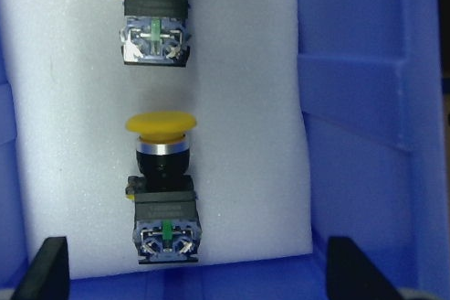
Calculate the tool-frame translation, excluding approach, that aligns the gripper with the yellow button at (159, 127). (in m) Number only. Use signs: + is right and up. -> (-0.018, 0.032)
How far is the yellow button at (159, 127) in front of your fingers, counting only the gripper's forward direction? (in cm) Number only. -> 6.5
